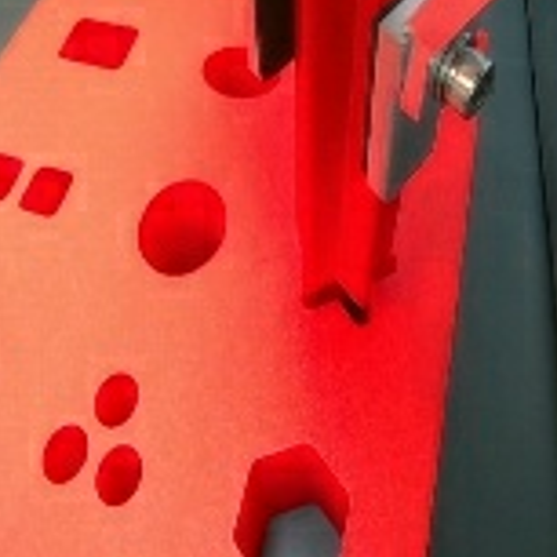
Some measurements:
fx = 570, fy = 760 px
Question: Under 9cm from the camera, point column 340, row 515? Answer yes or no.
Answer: no

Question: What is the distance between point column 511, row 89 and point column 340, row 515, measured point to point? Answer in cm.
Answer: about 20.9cm

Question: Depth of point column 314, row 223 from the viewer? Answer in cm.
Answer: about 17.5cm

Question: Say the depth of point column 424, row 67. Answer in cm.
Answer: about 10.4cm

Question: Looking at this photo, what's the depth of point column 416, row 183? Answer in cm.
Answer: about 22.8cm

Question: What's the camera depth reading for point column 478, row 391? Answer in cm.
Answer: about 24.2cm

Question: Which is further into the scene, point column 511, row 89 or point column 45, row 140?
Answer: point column 511, row 89

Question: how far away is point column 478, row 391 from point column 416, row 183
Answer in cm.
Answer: about 7.3cm

